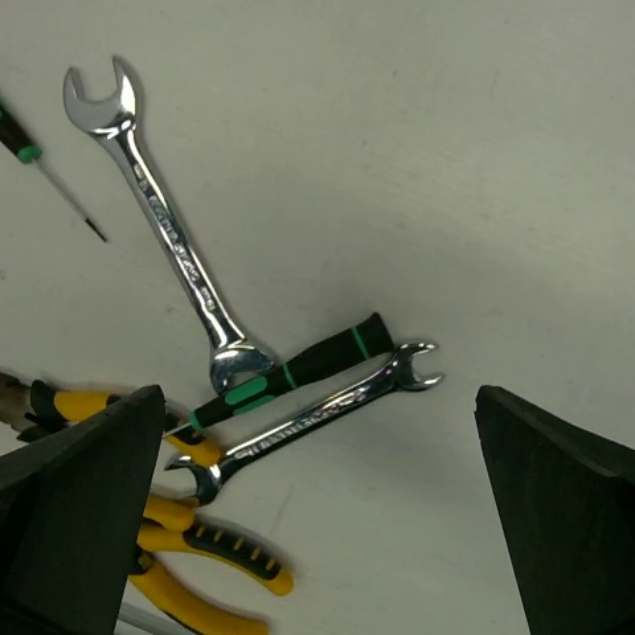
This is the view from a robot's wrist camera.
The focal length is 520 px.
Tap the short silver wrench at pixel (307, 416) on its side nearest the longer wrench at pixel (166, 228). Does it scoot left or right as the camera sees it? Answer: right
A point further along the ray from the longer wrench at pixel (166, 228) past the short silver wrench at pixel (307, 416) lies on which side of the short silver wrench at pixel (307, 416), left or right? Answer: right
